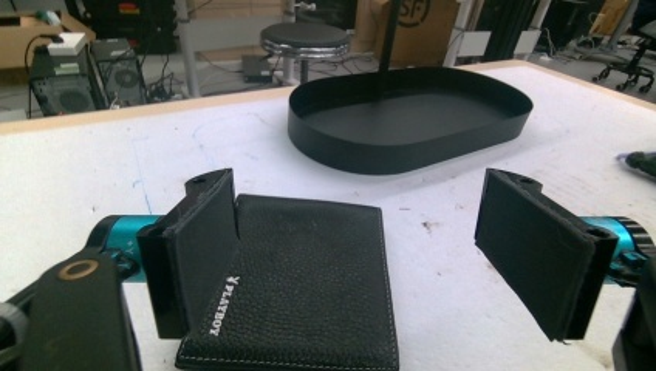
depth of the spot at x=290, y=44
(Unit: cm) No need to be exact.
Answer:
Roughly 107 cm from the viewpoint.
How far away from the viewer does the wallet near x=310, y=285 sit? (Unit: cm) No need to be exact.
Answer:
It's 18 cm away.
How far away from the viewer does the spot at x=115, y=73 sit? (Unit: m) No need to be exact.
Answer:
1.34 m.
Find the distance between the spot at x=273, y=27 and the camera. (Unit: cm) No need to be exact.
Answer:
119 cm, roughly.
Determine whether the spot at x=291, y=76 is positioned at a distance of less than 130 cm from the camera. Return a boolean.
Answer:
false
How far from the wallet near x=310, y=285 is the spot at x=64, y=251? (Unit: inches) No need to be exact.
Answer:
My estimate is 6 in.
